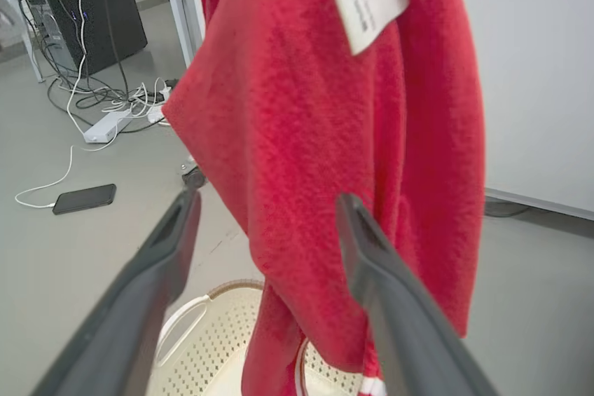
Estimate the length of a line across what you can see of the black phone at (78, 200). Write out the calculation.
True size ~ 16.8 cm
Edges: (54, 205), (114, 193)
Size in pixels = sqrt((114 - 54)**2 + (205 - 193)**2) = 61 px
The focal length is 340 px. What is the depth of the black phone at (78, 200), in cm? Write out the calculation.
Depth = focal length * true size / size in pixels = 340 * 16.8 / 61 = 93.6 cm
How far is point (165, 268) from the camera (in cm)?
7.1
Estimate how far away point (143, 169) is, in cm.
101.3
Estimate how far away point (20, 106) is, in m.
1.51
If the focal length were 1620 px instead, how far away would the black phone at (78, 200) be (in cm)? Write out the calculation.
Depth = focal length * true size / size in pixels = 1620 * 16.8 / 61 = 446.2 cm
